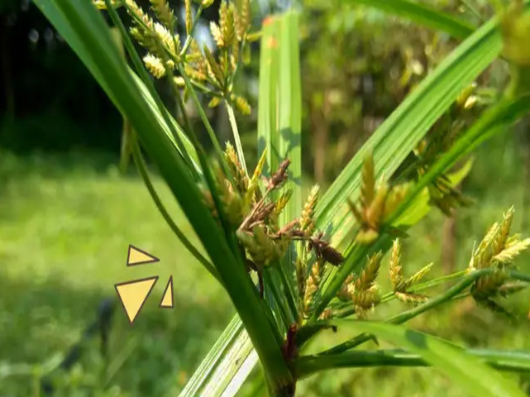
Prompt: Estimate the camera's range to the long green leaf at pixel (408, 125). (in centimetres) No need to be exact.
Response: 22 cm

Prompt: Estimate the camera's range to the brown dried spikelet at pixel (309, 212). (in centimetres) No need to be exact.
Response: 20 cm

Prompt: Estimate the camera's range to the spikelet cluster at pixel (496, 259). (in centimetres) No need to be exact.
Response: 19 cm

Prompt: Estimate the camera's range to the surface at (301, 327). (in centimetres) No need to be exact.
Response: 20 cm

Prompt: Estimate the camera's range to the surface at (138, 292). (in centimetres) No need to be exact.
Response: 24 cm

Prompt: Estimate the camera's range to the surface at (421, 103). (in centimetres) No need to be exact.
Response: 22 cm

